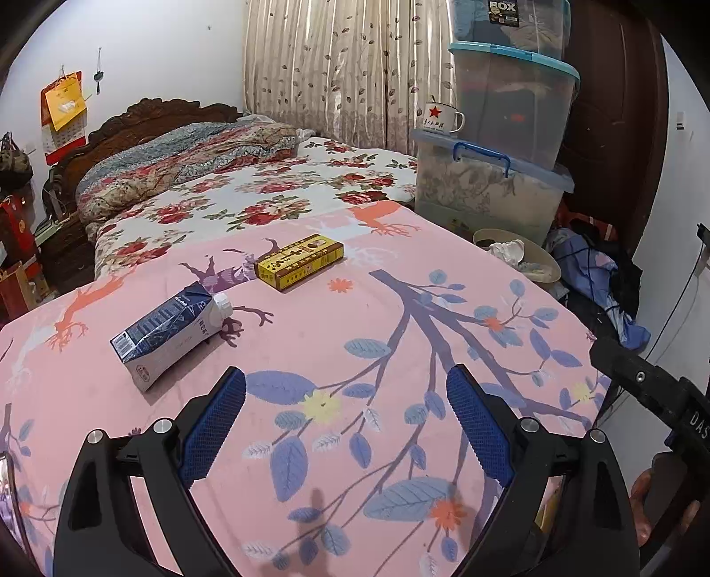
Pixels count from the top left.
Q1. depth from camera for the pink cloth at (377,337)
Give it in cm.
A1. 29.0 centimeters

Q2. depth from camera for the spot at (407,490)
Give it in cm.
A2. 16.6 centimeters

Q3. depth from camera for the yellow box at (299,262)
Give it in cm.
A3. 35.9 centimeters

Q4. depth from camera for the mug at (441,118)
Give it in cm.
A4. 58.1 centimeters

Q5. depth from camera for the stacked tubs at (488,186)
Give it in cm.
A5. 58.6 centimeters

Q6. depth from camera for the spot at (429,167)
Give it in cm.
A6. 68.3 centimeters

